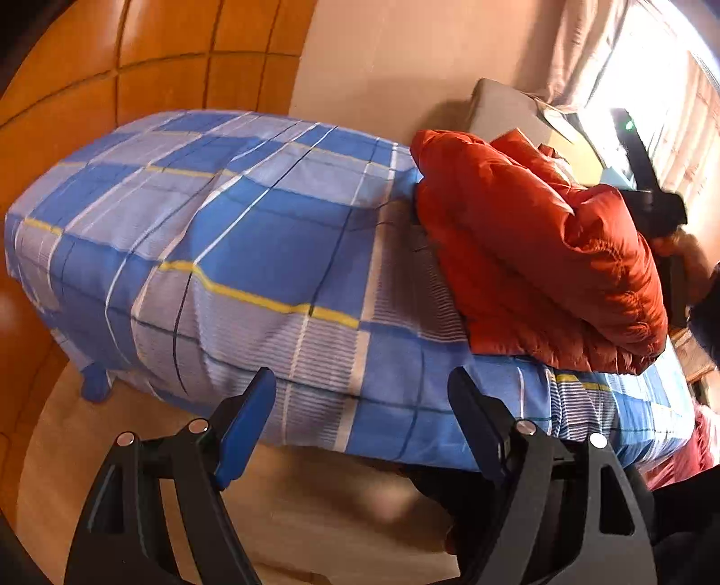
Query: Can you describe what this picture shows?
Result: A puffy red quilted garment lies on a bed with a blue checked cover, while a hand at the right holds a black device and two gripper fingers show at the bottom.
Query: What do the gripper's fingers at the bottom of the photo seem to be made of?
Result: Mostly black plastic
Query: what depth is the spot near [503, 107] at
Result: The spot near [503, 107] sits about 85.6 cm away.
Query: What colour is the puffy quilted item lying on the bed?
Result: Orange-red
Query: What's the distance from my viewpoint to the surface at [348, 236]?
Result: It's roughly 24.8 cm from the lens.
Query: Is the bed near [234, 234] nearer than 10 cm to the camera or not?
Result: no
